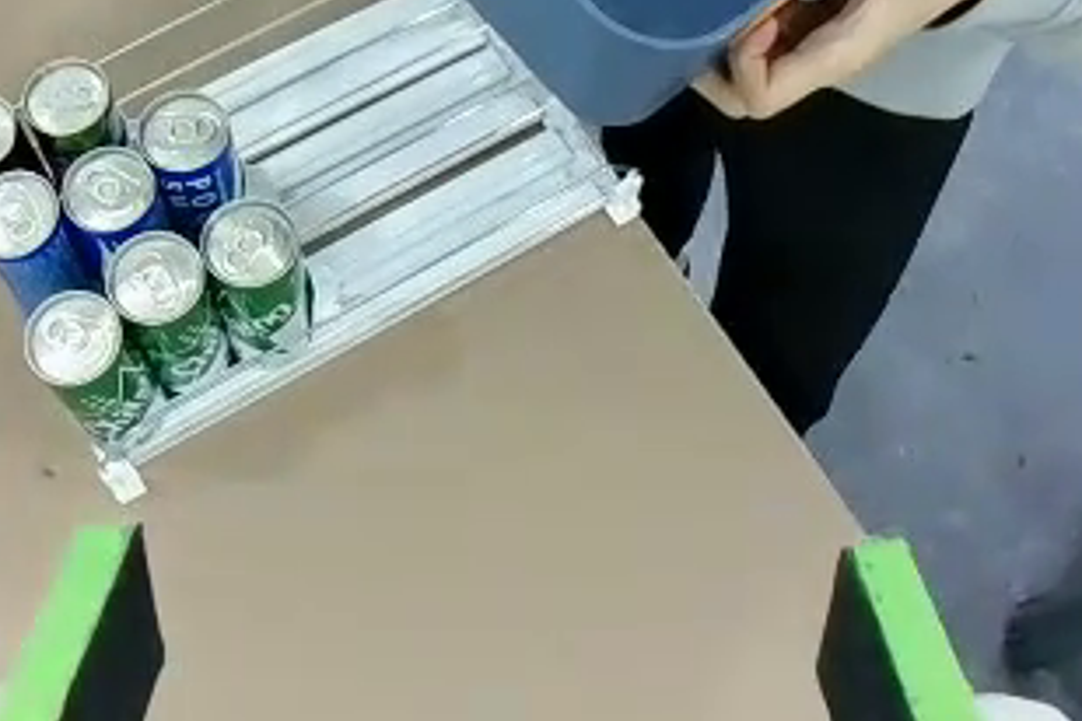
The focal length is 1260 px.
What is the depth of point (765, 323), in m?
1.210
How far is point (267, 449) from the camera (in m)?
0.747
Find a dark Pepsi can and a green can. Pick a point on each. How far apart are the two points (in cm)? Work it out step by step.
Dark Pepsi can: pixel (22, 236), depth ≈ 64.4 cm
Green can: pixel (155, 285), depth ≈ 63.7 cm
Gap across the image ≈ 8.0 cm
Depth gap = 64.4 - 63.7 = 0.7 cm
Straight-line distance = √(gap across the image² + depth gap²) = √(8.0² + 0.7²) = 8.0 cm
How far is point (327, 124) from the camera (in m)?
0.836
